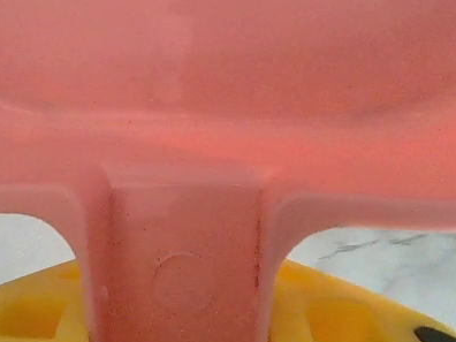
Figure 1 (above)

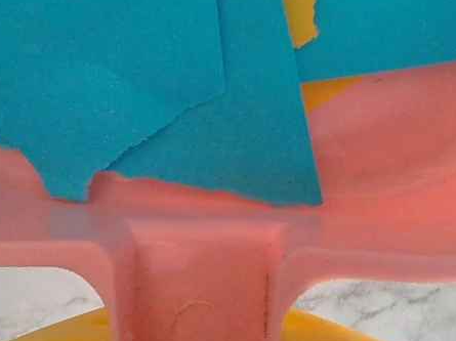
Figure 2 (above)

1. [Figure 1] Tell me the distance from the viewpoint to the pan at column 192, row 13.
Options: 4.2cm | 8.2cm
8.2cm
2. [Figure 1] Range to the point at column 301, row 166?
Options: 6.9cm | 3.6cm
6.9cm
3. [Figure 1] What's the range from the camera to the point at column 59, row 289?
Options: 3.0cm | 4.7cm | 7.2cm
7.2cm
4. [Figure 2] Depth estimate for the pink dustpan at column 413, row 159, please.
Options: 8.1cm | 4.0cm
8.1cm
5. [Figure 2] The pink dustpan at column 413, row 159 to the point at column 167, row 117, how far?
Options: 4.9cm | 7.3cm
4.9cm
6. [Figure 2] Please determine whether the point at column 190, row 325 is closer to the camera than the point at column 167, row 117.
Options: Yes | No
Yes
